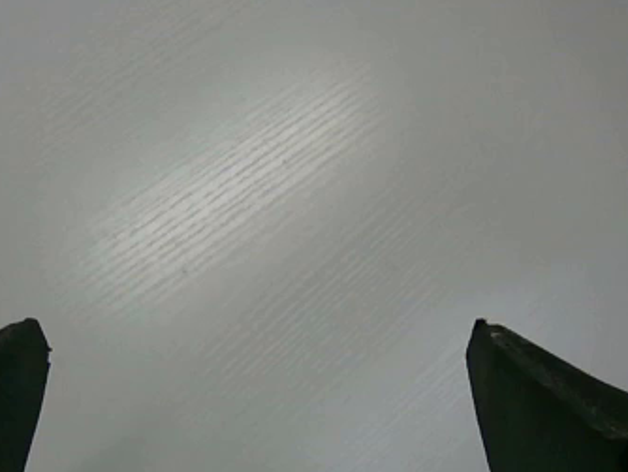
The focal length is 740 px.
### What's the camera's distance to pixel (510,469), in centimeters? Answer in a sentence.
Pixel (510,469) lies at roughly 12.4 cm from the camera.

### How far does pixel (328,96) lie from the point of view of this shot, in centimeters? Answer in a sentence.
In this image, the depth of pixel (328,96) is roughly 41.4 cm.

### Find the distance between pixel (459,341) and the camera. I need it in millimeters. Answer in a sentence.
Along the camera's viewing axis, pixel (459,341) is 421 mm out.

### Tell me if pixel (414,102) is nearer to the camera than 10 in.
no

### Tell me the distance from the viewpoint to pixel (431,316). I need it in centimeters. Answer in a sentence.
The z-distance from the camera to pixel (431,316) is 41.7 cm.

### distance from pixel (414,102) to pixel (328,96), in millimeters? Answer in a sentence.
The real-world distance between pixel (414,102) and pixel (328,96) is approximately 54 mm.

